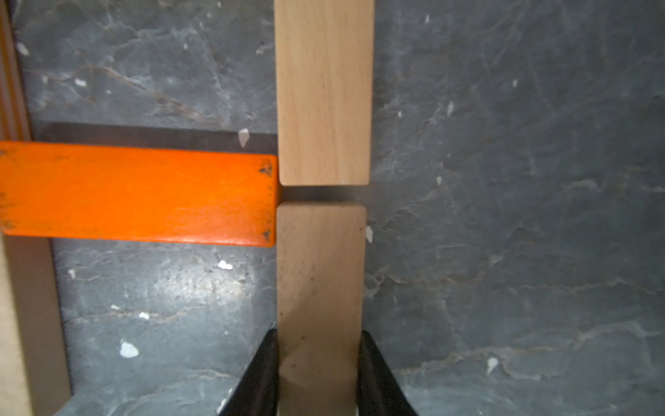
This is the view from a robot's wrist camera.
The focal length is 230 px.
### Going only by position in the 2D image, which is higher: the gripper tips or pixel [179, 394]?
the gripper tips

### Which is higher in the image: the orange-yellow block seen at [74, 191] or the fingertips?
the orange-yellow block seen at [74, 191]

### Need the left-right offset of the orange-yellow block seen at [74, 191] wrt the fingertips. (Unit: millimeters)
left by 79

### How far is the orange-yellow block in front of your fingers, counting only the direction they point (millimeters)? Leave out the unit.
5

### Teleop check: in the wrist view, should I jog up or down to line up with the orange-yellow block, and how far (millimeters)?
up by 59

